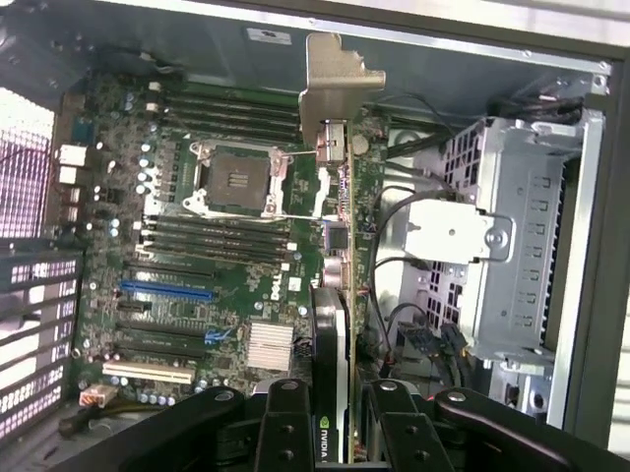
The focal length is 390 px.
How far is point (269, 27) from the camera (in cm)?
25.2
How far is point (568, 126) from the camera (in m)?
0.256
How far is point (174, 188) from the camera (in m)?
0.382
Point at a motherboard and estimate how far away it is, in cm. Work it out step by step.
Pixel: (218, 220)
Edges: (78, 238), (369, 245)
Size in pixels = √((369 - 78)² + (245 - 238)²) = 291 px
Physical size ≈ 28.9 cm
Depth = focal length · physical size / size in pixels = 390 · 28.9 / 291 = 38.7 cm
